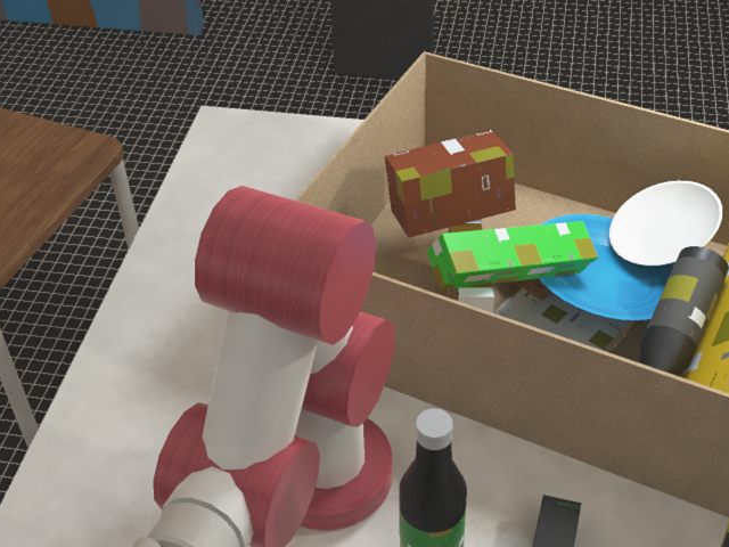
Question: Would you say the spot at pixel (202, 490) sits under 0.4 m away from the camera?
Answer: No

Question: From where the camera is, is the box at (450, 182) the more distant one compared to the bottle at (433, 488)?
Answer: Yes

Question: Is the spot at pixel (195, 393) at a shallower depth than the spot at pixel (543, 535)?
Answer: No

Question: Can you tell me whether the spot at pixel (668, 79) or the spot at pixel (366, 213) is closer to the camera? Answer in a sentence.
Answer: The nearer one is the spot at pixel (366, 213).

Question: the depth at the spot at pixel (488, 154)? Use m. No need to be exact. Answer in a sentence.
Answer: I'd estimate 1.2 m.

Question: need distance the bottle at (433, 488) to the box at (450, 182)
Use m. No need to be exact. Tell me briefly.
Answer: roughly 0.4 m

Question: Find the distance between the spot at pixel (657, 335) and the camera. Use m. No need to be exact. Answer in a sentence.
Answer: I'd say 1.1 m.

